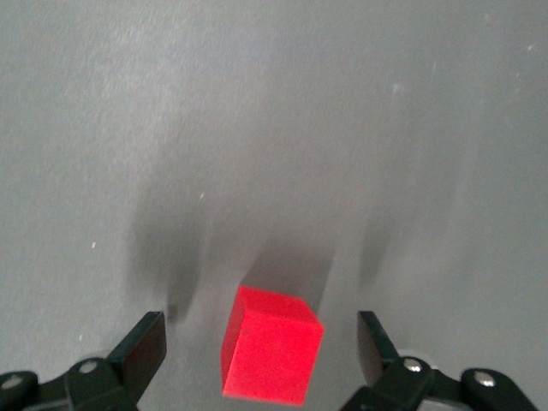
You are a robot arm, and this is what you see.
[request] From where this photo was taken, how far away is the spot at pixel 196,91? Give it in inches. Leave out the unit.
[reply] 5.8
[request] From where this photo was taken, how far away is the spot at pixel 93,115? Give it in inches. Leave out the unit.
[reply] 5.6
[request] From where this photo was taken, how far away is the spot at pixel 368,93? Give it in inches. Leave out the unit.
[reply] 6.4
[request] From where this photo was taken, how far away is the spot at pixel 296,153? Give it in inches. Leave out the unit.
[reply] 6.2
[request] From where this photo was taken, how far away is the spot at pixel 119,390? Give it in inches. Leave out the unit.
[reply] 3.4
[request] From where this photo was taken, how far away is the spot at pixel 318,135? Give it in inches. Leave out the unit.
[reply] 6.3
